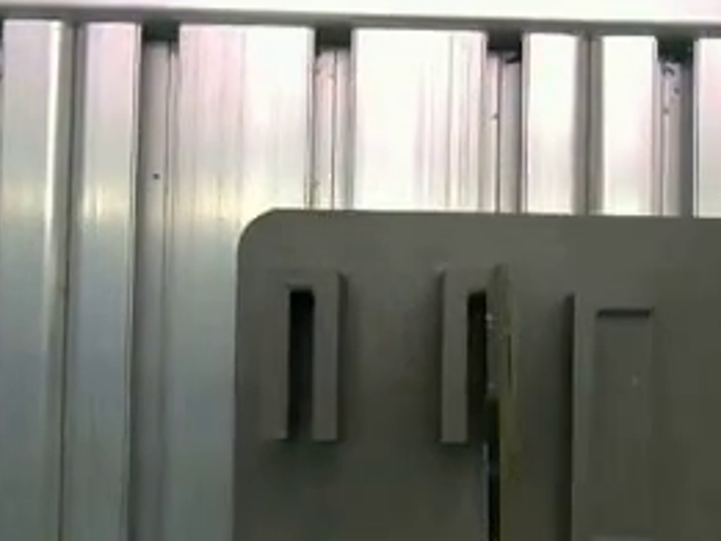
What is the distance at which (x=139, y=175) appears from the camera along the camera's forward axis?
0.26 metres

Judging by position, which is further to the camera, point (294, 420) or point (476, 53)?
point (476, 53)

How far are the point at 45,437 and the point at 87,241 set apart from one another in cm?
4.6

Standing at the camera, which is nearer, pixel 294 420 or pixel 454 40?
pixel 294 420

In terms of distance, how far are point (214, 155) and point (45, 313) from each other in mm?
53

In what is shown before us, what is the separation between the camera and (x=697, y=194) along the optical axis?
0.818 feet

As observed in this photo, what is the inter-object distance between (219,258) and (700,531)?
125 mm

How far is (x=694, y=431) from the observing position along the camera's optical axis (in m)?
0.24

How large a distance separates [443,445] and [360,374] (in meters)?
0.02

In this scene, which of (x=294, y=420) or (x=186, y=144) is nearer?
(x=294, y=420)

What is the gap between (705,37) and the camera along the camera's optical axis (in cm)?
25.4

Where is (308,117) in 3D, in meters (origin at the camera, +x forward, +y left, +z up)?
(0.256, 0.012, 0.035)

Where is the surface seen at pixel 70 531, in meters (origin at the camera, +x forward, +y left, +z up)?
(0.251, 0.066, -0.060)

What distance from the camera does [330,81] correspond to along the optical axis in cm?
26.2

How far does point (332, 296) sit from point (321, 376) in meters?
0.02

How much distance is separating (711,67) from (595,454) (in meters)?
0.10

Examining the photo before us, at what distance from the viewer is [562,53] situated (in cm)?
25.5

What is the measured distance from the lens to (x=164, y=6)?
0.26m

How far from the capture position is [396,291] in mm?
243

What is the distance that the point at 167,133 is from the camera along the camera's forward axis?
25.8cm

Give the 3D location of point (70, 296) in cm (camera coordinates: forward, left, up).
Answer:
(25.5, 6.6, -0.6)
